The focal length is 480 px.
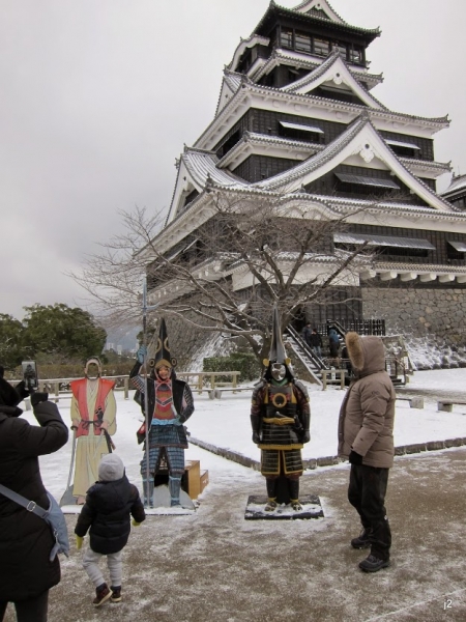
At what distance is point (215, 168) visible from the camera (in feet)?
76.0

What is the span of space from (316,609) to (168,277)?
12052mm

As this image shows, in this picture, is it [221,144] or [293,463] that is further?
[221,144]

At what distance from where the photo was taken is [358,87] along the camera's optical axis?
2478 centimetres

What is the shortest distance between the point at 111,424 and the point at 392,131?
81.1 feet

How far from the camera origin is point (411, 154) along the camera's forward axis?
85.4 feet

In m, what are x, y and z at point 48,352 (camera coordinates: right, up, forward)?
(-8.74, -1.98, 22.91)

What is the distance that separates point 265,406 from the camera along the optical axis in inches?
192

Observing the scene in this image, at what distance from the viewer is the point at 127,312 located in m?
12.8

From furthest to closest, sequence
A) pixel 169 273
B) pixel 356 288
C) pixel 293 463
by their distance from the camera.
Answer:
pixel 356 288 → pixel 169 273 → pixel 293 463

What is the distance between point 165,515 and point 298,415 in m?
1.66

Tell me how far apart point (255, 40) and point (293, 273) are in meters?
20.0

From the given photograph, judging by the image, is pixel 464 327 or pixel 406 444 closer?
pixel 406 444

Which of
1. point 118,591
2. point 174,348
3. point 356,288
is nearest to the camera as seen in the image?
point 118,591

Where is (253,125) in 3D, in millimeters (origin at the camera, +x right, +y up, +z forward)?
(912, 8349, 21891)

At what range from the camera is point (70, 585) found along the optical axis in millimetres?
3428

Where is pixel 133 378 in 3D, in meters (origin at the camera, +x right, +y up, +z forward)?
(-1.12, -0.76, 5.42)

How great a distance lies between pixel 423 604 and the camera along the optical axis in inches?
118

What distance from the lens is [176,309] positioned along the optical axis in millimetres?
15352

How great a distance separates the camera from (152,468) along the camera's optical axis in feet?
16.7

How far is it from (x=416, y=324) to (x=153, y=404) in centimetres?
1776

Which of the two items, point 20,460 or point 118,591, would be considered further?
point 118,591

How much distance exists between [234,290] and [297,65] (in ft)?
47.8
